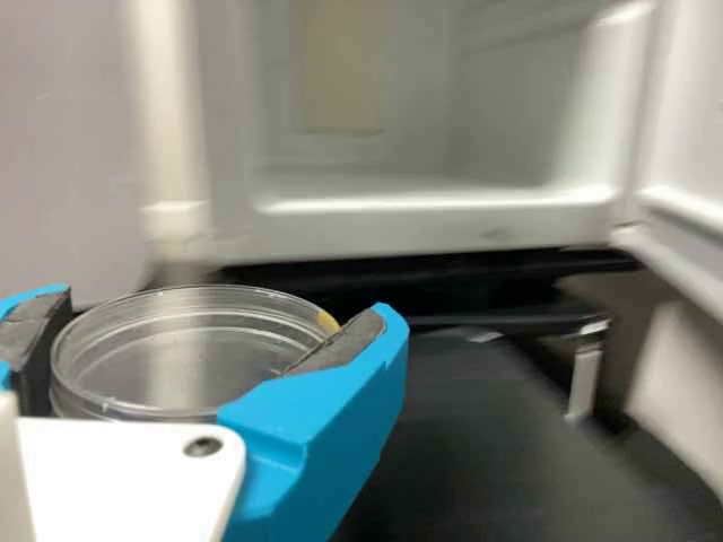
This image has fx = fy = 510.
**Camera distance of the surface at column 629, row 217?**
approximately 374 mm

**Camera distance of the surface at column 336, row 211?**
approximately 322 mm

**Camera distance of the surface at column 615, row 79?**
approximately 366 mm

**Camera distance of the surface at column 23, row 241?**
approximately 298 mm

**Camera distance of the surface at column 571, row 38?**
approximately 406 mm

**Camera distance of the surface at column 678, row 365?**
approximately 370 mm

